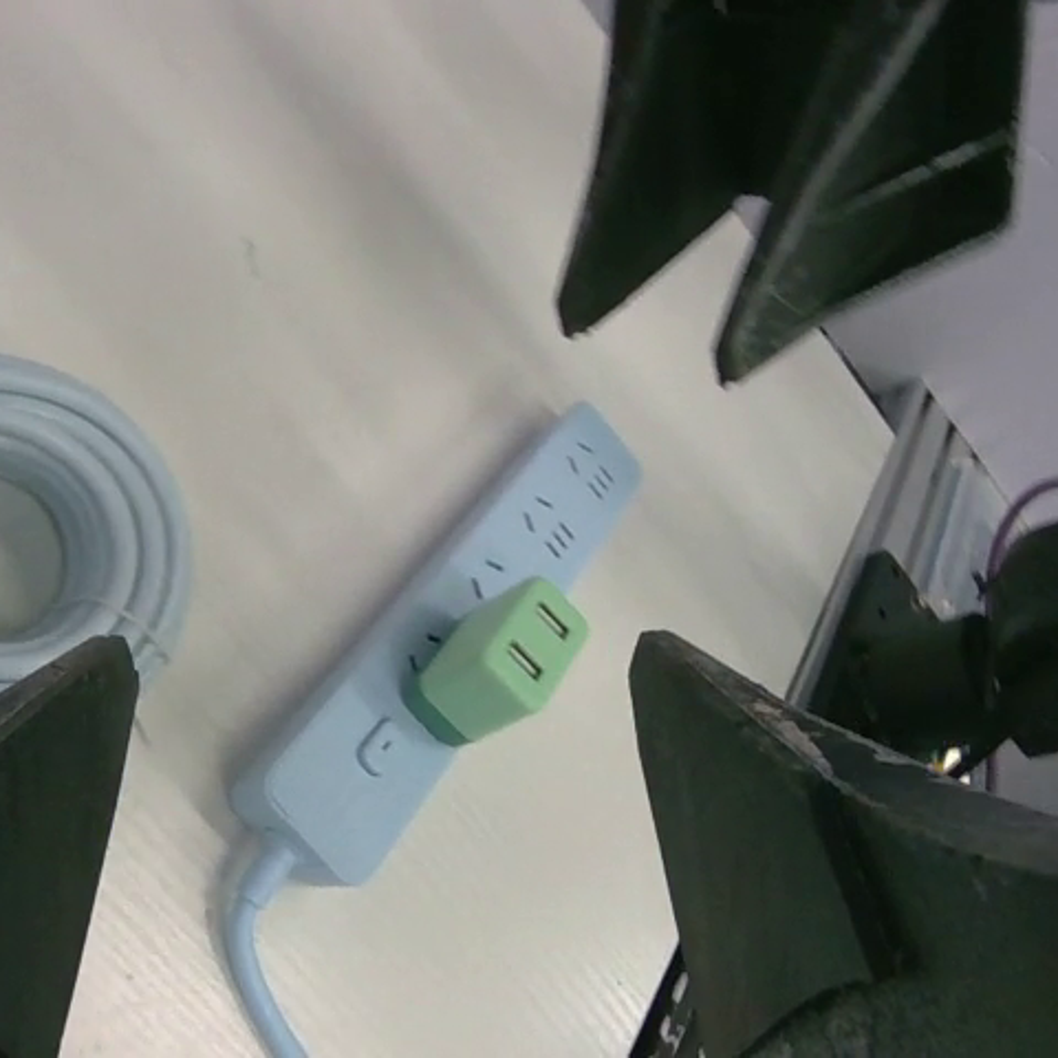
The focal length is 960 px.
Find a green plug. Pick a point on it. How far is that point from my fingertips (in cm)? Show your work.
Where the fingertips would meet: pixel (381, 652), depth ≈ 14.9 cm
Green plug: pixel (486, 684), depth ≈ 26.7 cm
Ahead = object depth - fingertip depth = 26.7 - 14.9 = 11.8 cm
Right of the fingertips ≈ 2.8 cm
Down from the fingertips ≈ 2.4 cm
Distance = √(ahead² + right² + down²) = √(11.8² + 2.8² + 2.4²) = 12.4 cm
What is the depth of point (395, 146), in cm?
43.9
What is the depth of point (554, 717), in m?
0.370
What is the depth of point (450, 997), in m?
0.303
